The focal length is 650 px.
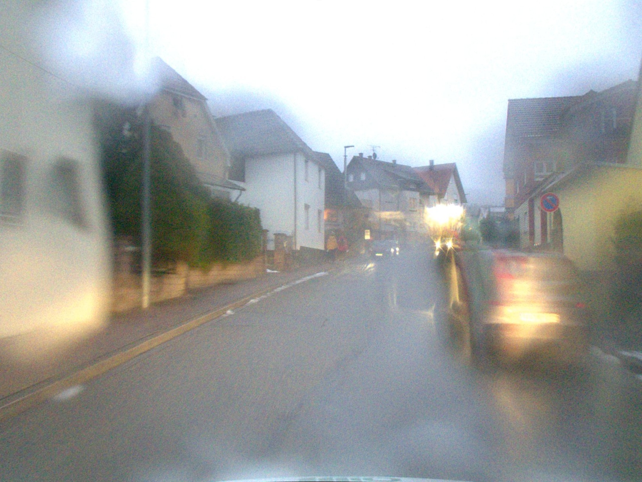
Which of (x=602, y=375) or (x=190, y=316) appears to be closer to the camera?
(x=602, y=375)

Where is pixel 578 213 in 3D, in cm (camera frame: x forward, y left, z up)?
(2297, -908, 91)

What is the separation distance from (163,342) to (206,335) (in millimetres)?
1127

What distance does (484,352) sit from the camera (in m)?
9.15

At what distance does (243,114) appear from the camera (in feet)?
131

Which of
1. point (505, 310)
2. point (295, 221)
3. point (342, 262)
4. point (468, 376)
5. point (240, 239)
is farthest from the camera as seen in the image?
point (342, 262)

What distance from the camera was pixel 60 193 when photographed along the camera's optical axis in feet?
34.7

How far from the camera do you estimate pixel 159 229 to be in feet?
47.7

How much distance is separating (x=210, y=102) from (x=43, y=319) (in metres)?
24.1

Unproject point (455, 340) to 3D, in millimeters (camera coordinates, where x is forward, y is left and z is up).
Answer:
(10477, -2168, -1534)

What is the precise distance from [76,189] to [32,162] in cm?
127

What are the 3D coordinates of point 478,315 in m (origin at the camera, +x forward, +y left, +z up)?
(9.38, -2.27, -1.02)

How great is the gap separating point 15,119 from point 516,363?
770cm

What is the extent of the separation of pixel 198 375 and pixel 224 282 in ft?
40.9

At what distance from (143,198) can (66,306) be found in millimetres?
4738

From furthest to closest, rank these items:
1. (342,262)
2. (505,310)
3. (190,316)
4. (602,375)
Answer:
1. (342,262)
2. (190,316)
3. (505,310)
4. (602,375)

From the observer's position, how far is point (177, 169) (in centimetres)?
1542

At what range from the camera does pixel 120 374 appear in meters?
7.46

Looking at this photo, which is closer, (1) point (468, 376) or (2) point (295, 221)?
(1) point (468, 376)

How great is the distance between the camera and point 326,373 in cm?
776

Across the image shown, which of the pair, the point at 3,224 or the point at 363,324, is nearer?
the point at 3,224

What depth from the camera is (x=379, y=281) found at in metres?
24.5

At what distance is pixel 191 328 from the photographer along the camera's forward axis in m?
10.9
